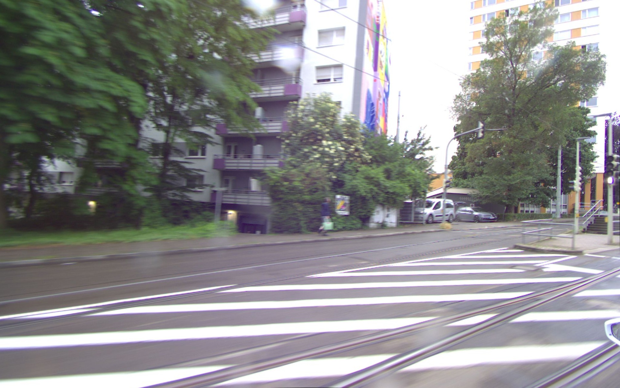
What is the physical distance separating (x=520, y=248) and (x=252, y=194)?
18.3 meters

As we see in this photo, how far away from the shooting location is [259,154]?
24.9m

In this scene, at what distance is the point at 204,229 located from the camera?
13.4 metres

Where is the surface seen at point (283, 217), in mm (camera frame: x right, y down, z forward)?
(-1378, 952, 15109)

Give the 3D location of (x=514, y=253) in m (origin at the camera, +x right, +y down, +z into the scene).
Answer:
(5.96, 1.61, 9.37)

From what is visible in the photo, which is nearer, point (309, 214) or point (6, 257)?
point (6, 257)

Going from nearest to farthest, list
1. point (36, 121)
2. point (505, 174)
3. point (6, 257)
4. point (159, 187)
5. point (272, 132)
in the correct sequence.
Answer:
point (6, 257), point (36, 121), point (159, 187), point (272, 132), point (505, 174)

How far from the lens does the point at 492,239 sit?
509 inches

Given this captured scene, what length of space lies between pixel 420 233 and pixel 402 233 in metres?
0.86

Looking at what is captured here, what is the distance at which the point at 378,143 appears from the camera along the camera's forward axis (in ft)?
67.3

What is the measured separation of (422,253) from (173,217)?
15.3 metres

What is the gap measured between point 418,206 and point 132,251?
17488 millimetres

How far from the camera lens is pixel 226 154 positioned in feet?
87.9

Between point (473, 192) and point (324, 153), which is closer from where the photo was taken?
point (324, 153)

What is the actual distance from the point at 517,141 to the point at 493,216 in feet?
26.3

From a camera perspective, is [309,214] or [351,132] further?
[351,132]

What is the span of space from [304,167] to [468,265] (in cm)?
963

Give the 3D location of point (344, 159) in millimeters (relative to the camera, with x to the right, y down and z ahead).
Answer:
(1908, -2104, 18781)

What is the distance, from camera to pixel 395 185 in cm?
1886

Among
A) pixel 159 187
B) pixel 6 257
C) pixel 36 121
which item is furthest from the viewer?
pixel 159 187

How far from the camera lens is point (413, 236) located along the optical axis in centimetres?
1380

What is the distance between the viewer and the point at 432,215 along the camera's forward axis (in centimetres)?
2310

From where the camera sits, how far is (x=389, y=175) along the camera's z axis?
1988cm
